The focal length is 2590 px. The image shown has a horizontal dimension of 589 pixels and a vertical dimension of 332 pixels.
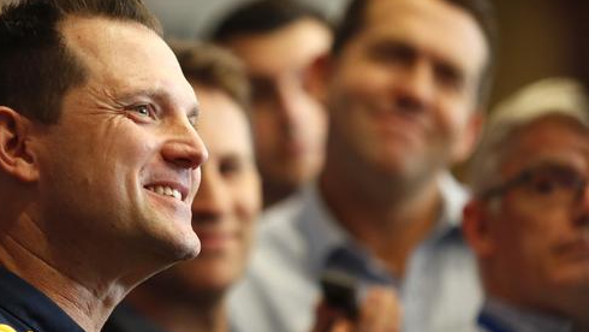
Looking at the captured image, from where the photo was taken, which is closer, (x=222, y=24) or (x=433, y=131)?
(x=433, y=131)

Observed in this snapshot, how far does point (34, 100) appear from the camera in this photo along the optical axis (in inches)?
110

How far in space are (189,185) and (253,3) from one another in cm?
424

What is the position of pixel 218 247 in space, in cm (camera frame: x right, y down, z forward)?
(-13, 14, 456)

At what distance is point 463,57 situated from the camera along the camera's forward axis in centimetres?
528

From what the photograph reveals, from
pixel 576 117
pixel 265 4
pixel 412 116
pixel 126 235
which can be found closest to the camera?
pixel 126 235

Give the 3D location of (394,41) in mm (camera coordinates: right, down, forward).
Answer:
(206, -255, 5328)

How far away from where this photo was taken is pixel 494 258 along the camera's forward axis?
14.5 ft

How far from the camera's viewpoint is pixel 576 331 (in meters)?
3.51

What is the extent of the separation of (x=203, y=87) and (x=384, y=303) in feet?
1.79

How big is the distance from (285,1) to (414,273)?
1.97 meters

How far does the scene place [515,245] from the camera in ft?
14.1

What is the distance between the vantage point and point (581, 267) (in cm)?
403

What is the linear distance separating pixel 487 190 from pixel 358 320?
0.33 meters

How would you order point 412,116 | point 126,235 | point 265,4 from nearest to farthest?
1. point 126,235
2. point 412,116
3. point 265,4

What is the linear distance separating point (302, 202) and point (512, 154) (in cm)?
138

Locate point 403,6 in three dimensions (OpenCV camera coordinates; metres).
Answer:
(0.23, -0.33, 5.43)

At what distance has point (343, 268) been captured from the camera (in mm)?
5381

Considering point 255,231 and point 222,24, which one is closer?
point 255,231

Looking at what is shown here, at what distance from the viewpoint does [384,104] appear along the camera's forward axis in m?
5.25

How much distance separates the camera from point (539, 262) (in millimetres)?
4209

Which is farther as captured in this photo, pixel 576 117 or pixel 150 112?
pixel 576 117

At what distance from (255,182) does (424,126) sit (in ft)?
1.84
